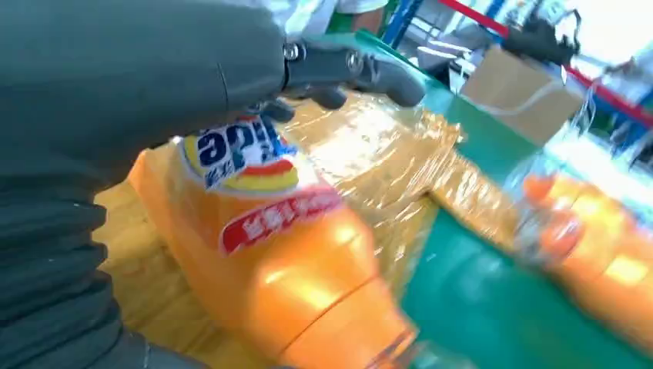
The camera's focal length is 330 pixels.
The spot at (539, 198) appears at a camera distance of 386 millimetres.
The segment joining the spot at (539, 198) and the spot at (623, 225) has a length of 80 millimetres.
A straight line from the spot at (447, 78) to the spot at (543, 280) would be 577 millimetres long.
The estimated depth of the spot at (543, 280) from the camera is 325 millimetres.
The spot at (550, 214) and the spot at (467, 48) sit about 556 millimetres from each other.
The spot at (554, 201) appears at a camera distance of 372 millimetres.
